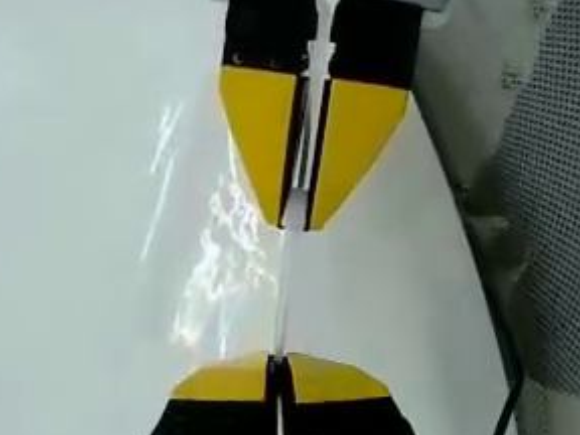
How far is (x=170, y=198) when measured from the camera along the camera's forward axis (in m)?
0.287

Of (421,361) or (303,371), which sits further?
(421,361)

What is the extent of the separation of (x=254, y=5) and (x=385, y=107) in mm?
45

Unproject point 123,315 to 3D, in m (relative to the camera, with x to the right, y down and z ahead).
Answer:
(-0.109, 0.068, 0.264)

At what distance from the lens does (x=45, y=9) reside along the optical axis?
41.0 cm

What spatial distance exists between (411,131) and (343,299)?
11.7cm

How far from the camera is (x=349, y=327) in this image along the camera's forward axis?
23.8 centimetres

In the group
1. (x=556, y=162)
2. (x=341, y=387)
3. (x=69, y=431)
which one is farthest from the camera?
(x=69, y=431)

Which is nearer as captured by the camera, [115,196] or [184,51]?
[115,196]

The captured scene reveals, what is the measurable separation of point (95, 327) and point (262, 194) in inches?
7.97

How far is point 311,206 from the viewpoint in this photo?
0.424 ft

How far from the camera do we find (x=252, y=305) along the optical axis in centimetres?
25.2

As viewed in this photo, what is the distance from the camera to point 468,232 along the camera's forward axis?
25.6 centimetres

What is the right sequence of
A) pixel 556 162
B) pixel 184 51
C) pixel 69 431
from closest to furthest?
pixel 556 162
pixel 69 431
pixel 184 51

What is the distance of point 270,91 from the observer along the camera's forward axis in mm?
112

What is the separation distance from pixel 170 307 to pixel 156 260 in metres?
0.033

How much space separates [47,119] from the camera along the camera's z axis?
33.9 centimetres

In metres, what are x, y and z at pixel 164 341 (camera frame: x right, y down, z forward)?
(-0.078, 0.080, 0.254)

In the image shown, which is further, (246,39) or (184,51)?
(184,51)

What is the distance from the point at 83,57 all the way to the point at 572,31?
0.405m

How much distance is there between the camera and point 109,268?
27.7cm

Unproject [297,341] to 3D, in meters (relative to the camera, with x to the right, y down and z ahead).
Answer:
(0.004, 0.072, 0.240)
